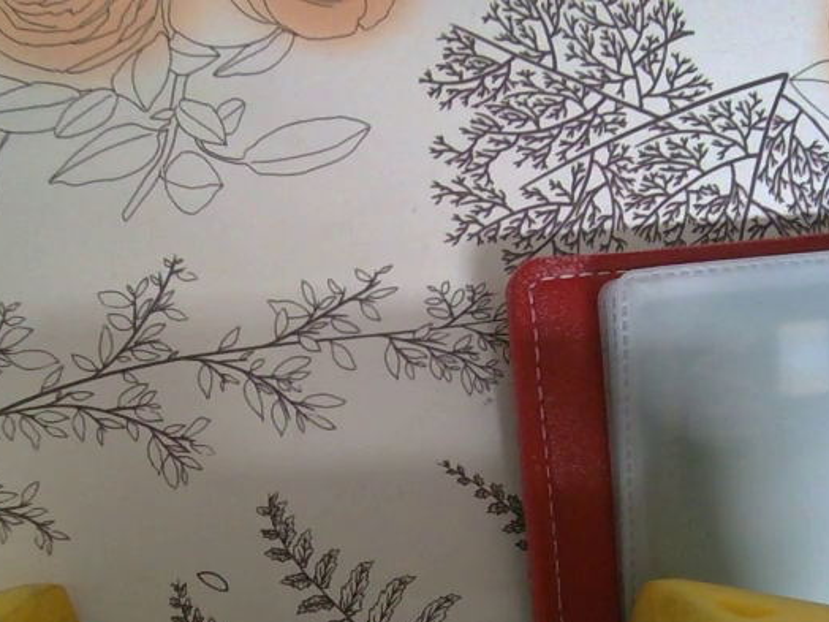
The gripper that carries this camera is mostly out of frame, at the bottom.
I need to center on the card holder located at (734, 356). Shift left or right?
right
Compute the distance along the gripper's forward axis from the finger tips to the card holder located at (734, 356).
0.013 m
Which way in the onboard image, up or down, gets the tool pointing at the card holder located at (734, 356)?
up
